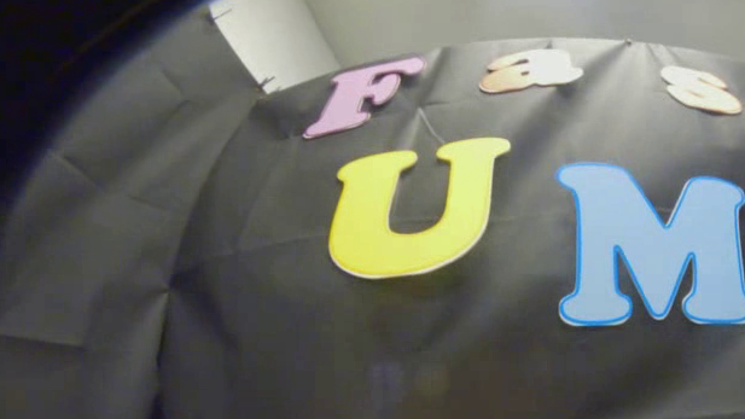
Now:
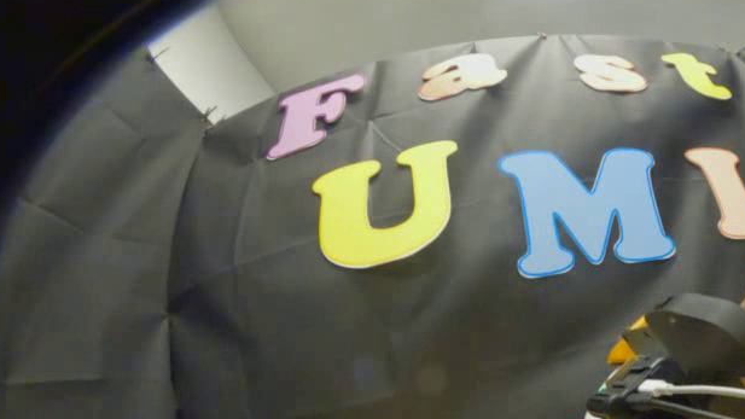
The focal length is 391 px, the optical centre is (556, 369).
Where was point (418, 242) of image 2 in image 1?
[441, 256]
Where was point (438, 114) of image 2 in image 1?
[497, 108]
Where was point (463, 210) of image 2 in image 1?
[504, 225]
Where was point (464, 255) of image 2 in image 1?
[496, 282]
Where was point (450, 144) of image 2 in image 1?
[503, 143]
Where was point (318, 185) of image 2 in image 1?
[343, 171]
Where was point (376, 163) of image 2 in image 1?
[413, 154]
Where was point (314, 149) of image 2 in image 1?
[353, 131]
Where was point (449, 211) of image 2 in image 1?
[486, 224]
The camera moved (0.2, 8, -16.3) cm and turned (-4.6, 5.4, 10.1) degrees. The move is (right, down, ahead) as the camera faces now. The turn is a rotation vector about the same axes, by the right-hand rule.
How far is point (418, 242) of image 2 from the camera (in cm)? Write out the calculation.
Match in image 1: (441, 256)
Lens distortion: too large to triangulate
Depth ≈ 73.0 cm
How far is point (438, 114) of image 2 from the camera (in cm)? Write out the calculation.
Match in image 1: (497, 108)
Lens distortion: too large to triangulate
Depth ≈ 72.6 cm
